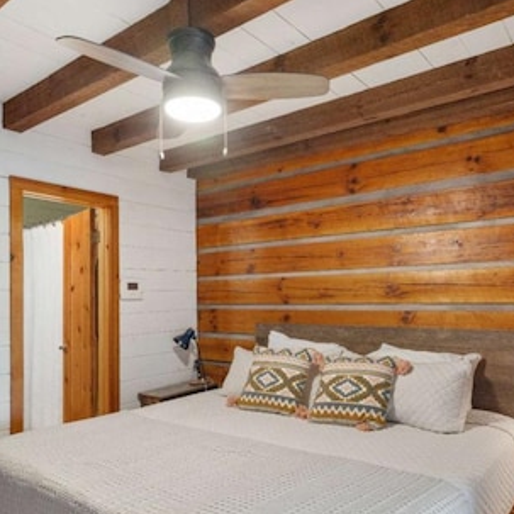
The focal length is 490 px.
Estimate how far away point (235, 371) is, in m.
3.244
